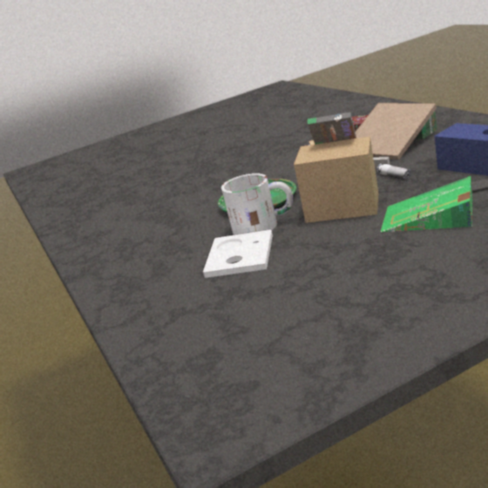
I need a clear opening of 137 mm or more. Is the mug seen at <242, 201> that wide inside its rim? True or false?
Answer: false
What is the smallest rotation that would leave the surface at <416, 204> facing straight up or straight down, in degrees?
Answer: 17
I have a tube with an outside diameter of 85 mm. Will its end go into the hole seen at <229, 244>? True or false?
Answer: false
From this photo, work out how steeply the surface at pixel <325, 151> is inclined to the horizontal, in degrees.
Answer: 0
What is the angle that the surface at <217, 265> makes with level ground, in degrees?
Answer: 1
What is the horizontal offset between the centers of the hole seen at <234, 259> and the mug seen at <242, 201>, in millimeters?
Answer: 130
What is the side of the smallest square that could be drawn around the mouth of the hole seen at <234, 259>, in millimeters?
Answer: 27
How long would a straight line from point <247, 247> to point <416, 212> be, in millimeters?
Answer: 259
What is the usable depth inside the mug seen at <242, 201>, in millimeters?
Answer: 78
